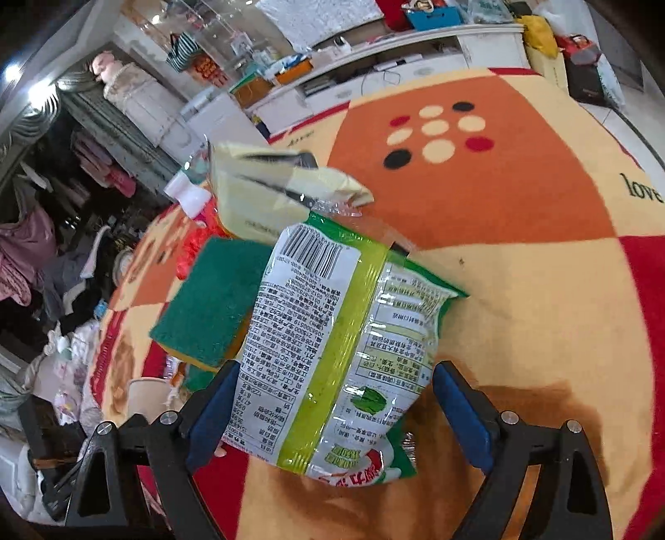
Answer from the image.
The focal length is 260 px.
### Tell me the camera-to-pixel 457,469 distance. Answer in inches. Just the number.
3.6

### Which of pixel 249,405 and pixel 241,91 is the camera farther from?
pixel 241,91

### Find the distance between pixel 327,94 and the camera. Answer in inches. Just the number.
51.0

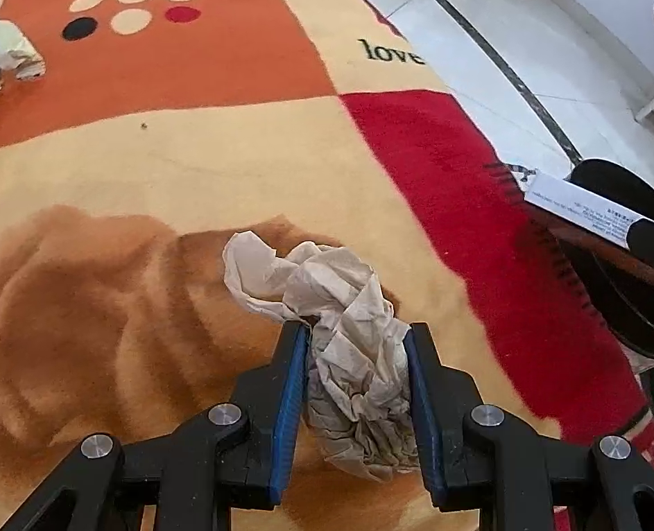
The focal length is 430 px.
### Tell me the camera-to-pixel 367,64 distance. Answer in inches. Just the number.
11.1

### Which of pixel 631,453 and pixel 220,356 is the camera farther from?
pixel 220,356

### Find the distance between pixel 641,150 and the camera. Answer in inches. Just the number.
56.4

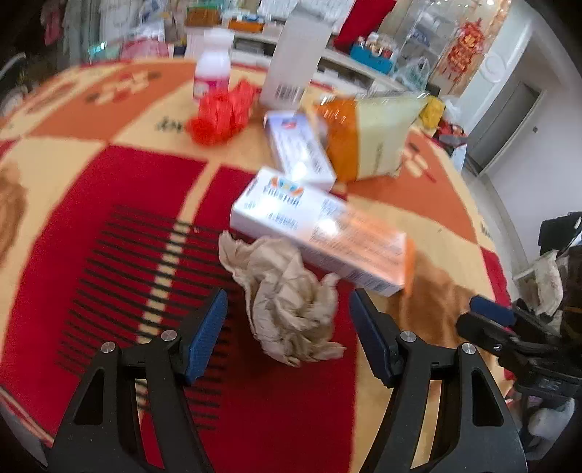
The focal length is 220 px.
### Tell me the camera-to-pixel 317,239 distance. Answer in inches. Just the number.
5.9

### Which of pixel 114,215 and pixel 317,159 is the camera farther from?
pixel 317,159

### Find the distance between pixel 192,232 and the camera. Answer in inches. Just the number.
5.9

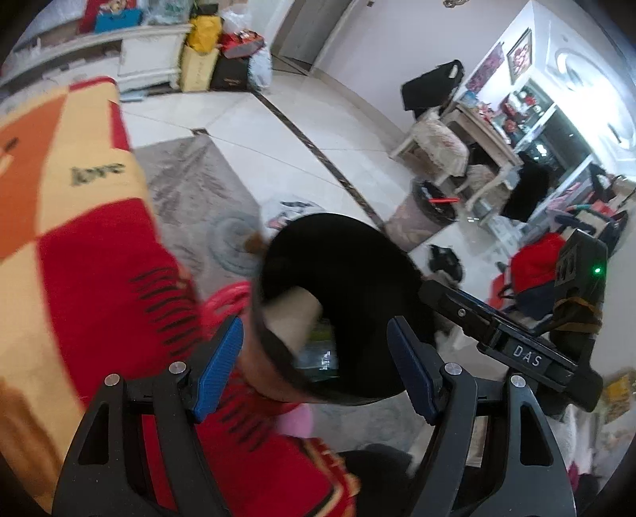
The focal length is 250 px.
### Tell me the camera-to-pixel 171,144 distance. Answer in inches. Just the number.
34.6

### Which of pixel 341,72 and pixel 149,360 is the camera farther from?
pixel 341,72

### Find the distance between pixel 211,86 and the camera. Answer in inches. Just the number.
50.1

